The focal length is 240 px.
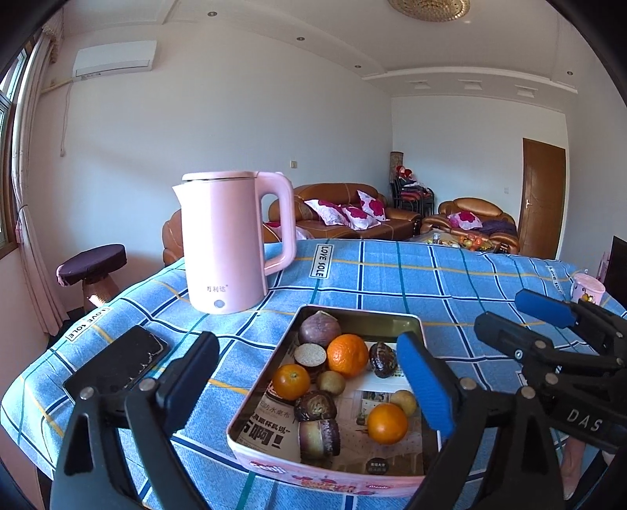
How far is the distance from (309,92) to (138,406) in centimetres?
338.3

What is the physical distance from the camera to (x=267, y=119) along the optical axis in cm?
227.2

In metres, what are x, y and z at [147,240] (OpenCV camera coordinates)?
(-1.421, -0.246, 1.789)

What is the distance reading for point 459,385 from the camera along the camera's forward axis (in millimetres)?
67

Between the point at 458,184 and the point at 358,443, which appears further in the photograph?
the point at 458,184

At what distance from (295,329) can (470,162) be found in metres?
4.422

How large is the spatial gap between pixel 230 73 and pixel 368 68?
7.405 feet

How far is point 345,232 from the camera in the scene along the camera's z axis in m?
2.145

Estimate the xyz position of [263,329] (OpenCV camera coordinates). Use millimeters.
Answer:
(-60, 83, 317)

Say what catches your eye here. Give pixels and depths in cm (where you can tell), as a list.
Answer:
- small pink cup (587, 288)
- purple round fruit (319, 328): 25.2 cm
- black phone (117, 363): 20.7 cm
- pink electric kettle (227, 245): 33.3 cm
- pink tin tray (258, 398): 18.8 cm

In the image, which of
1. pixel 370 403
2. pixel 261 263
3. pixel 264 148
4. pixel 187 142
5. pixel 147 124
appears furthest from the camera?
pixel 264 148

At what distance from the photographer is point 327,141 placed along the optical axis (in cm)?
293.0

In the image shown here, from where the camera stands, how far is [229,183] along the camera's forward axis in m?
0.304

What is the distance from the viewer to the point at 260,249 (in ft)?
1.252

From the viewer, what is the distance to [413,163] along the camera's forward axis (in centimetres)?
386.7

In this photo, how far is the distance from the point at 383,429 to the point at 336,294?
263mm

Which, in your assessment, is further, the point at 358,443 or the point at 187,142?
the point at 187,142

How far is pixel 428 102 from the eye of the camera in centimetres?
325.2
